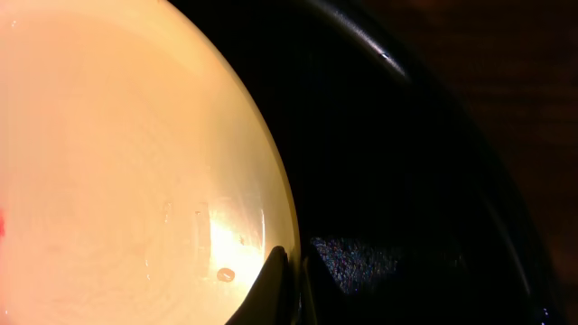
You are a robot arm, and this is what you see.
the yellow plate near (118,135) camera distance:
0.107m
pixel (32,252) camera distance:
0.121m
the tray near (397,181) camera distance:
0.100m
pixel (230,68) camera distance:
0.097m
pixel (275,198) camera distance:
0.100m
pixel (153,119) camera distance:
0.104m
